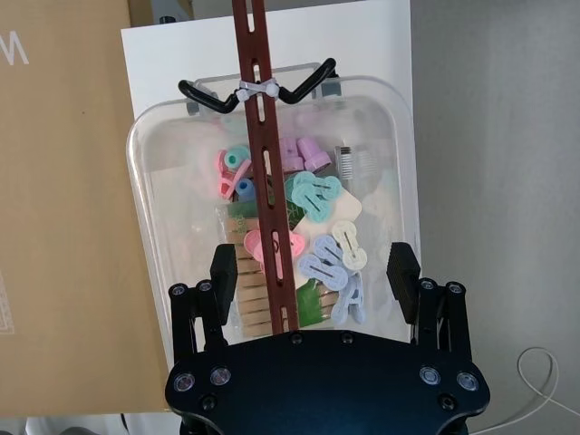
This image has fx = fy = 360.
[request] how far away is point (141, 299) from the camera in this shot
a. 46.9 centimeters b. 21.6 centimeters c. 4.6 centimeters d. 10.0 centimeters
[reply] a
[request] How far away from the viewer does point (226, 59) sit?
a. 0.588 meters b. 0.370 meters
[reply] b
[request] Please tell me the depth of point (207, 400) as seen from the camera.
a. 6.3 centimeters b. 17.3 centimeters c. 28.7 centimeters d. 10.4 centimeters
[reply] d
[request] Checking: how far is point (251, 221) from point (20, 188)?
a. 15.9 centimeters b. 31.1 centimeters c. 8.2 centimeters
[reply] b
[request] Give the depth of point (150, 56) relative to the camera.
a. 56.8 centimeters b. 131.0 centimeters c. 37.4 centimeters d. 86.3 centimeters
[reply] c
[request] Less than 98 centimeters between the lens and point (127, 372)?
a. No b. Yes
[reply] b
